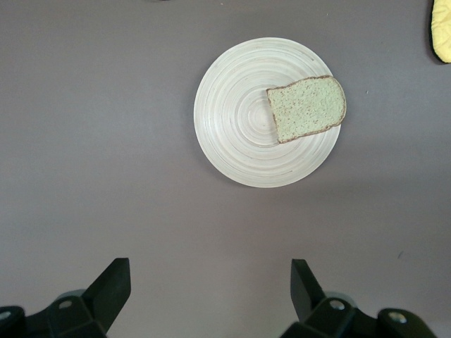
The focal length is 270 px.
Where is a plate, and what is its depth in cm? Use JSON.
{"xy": [234, 122], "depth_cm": 59.2}
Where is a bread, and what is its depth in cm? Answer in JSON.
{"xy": [307, 107], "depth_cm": 54.9}
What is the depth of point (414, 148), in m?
0.59
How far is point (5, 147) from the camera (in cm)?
63.9
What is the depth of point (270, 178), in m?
0.59
